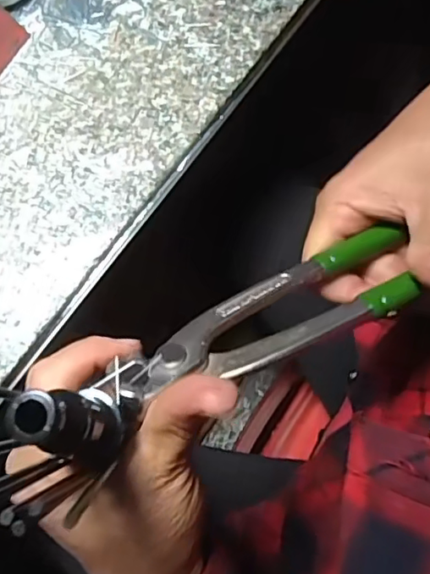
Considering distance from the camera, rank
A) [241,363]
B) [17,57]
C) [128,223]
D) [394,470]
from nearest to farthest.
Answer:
[241,363], [394,470], [128,223], [17,57]

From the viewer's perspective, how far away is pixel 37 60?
394 millimetres

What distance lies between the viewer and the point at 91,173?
1.188ft

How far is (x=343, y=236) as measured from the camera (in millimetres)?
257

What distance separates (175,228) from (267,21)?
24.8 centimetres

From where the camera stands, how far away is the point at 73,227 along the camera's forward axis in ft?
1.149

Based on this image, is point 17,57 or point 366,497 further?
point 17,57

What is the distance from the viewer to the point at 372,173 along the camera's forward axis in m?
0.253

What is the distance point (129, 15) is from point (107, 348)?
0.289m

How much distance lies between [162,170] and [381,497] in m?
0.221

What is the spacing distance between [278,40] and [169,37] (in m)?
0.078

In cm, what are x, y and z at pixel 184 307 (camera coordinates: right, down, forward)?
(-3.2, 2.0, 58.6)

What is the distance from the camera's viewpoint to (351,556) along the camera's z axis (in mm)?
262

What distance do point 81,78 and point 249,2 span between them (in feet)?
0.440

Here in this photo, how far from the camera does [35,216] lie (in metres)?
0.354

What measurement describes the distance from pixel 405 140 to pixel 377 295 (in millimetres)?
74

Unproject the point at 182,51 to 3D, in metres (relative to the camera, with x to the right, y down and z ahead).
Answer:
(-0.023, -0.168, 0.390)

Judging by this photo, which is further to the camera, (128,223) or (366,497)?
(128,223)

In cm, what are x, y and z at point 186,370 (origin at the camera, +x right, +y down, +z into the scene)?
(-1.1, 3.0, 21.3)

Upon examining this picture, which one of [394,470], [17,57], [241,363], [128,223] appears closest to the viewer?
[241,363]

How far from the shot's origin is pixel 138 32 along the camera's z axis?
1.301 ft

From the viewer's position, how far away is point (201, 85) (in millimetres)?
381
